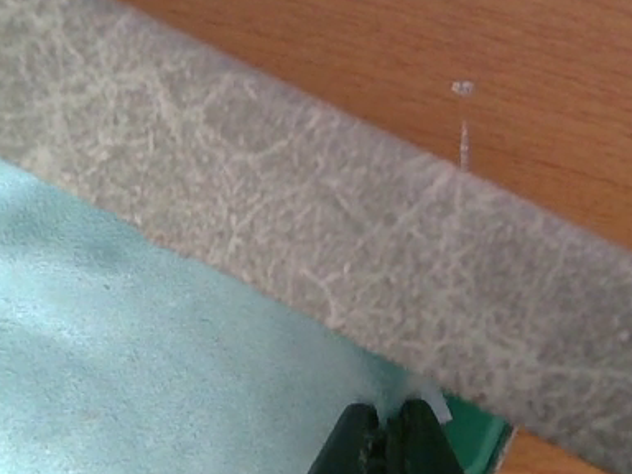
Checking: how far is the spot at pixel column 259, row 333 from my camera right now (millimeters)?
About 115mm.

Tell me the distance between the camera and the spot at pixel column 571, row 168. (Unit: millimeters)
About 132mm.

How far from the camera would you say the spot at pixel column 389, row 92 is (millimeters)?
About 137mm.

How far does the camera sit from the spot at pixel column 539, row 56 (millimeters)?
About 135mm.

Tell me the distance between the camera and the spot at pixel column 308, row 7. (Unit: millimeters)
About 140mm.

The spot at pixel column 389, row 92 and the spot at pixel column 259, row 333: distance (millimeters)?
About 59mm.

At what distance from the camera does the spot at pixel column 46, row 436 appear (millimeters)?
About 124mm.

